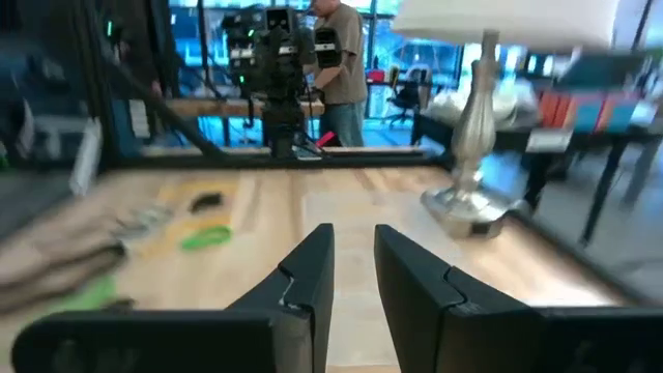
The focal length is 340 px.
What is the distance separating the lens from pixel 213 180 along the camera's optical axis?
67.4 centimetres

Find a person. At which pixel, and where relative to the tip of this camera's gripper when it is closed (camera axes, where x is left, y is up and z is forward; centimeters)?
[352,85], offset (-11.4, 55.9, 172.6)

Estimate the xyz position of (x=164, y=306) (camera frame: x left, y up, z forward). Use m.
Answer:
(0.167, -0.122, 0.338)

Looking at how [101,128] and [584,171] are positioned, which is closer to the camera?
[101,128]

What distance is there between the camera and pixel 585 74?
1367mm

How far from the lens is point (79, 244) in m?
0.439

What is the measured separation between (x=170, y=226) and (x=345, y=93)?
1504mm

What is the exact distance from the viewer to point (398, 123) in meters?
4.752

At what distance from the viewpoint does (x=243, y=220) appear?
51.8 centimetres

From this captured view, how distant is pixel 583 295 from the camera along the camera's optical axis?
373mm

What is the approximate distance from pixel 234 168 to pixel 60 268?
15.43 inches

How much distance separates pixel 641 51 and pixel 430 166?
123.9 cm

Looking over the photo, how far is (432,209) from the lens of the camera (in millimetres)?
514

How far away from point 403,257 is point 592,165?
11.569 ft

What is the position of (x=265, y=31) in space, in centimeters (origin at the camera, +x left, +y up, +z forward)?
(10.3, 24.7, 54.2)

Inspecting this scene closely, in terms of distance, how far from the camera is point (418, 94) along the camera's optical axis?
14.335 feet

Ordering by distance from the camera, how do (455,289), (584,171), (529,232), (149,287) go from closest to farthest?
(455,289)
(149,287)
(529,232)
(584,171)

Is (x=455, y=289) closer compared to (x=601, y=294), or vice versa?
(x=455, y=289)
